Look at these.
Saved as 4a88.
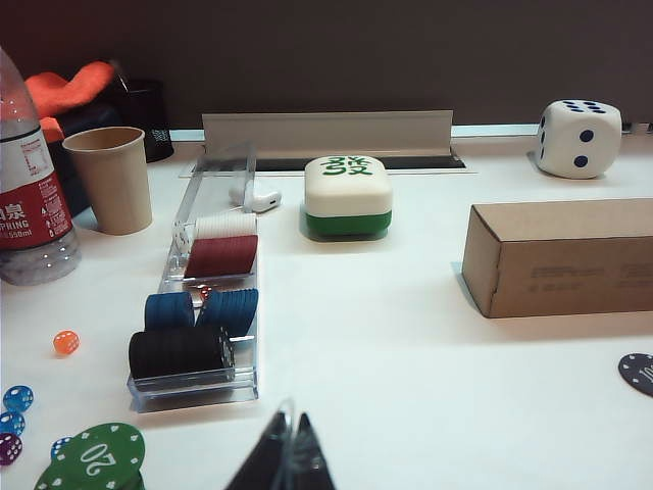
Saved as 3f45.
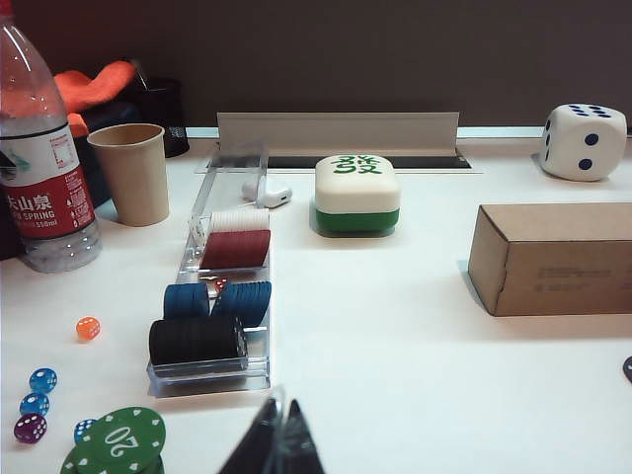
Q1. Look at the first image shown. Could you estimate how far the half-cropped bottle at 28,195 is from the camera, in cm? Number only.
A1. 36.6

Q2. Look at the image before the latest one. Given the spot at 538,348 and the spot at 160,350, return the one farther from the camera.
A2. spot at 538,348

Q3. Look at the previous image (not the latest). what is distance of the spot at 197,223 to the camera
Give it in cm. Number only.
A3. 41.2

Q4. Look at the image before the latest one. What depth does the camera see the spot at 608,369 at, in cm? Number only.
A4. 30.9

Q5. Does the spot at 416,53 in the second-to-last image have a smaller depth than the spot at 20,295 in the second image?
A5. No.

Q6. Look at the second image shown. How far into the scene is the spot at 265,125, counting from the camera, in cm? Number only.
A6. 68.3

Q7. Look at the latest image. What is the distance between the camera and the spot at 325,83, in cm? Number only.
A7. 68.8

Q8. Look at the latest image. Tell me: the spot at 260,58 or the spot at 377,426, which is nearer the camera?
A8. spot at 377,426

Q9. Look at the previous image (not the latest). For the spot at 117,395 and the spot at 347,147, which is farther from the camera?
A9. spot at 347,147

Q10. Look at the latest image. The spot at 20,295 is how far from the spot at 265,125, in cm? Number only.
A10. 41.0

